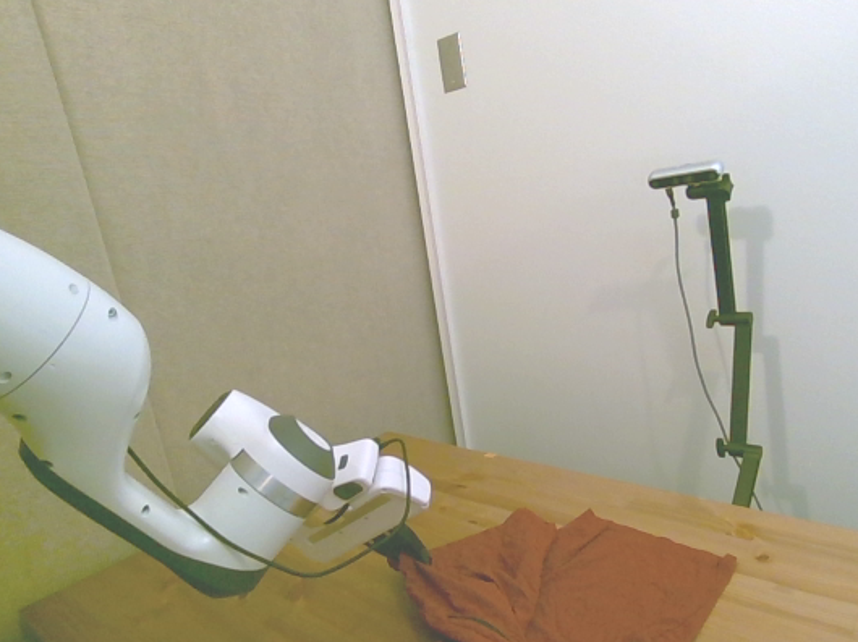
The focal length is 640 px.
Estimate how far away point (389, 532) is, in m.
0.796
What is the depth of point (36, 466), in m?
0.481
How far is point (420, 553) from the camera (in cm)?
82.2
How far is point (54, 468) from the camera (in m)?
0.480
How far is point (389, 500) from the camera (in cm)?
74.6
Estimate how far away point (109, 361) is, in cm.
46.0
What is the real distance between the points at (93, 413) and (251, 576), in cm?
22.8
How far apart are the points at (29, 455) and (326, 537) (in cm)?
37.5
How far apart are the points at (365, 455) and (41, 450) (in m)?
0.322
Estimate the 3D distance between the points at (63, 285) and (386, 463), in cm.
38.6
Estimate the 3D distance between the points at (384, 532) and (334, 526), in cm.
6.2
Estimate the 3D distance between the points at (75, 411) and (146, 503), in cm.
12.1
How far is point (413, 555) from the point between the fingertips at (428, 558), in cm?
3.1
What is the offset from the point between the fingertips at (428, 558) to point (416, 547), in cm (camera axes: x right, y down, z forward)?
-1.2, -2.3, -2.9
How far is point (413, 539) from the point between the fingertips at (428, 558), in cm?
4.7
